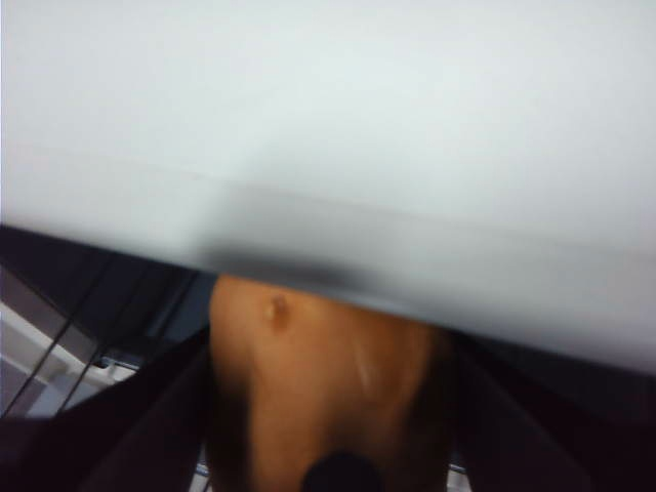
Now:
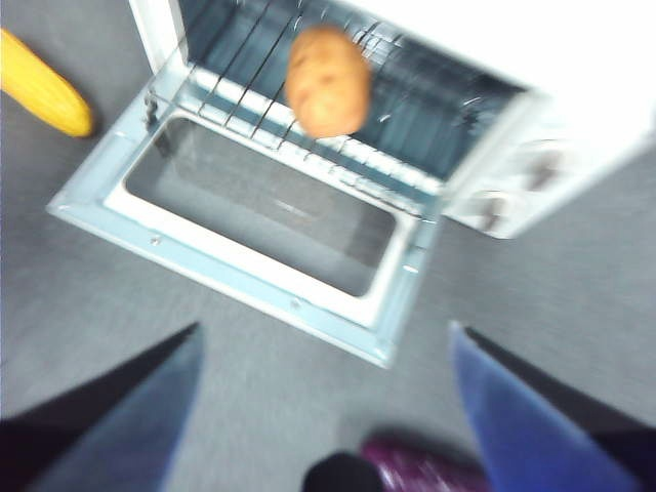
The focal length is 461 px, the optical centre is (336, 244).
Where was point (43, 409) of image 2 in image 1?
on the gripper
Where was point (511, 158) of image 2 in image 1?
out of view
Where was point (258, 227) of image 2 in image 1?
out of view
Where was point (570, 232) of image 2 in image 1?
out of view
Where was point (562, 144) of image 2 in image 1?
out of view
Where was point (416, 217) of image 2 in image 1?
out of view
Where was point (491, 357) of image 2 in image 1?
on the gripper
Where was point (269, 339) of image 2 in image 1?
out of view
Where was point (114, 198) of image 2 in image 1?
out of view
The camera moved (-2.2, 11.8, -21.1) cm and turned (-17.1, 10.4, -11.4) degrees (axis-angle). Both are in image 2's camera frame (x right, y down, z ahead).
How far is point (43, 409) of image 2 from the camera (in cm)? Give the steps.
Match in image 1: it moves with the camera, so can't triangulate
Depth ~ 8.1 cm
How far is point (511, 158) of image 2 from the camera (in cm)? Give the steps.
Match in image 1: out of view, so can't triangulate
Depth ~ 32.9 cm
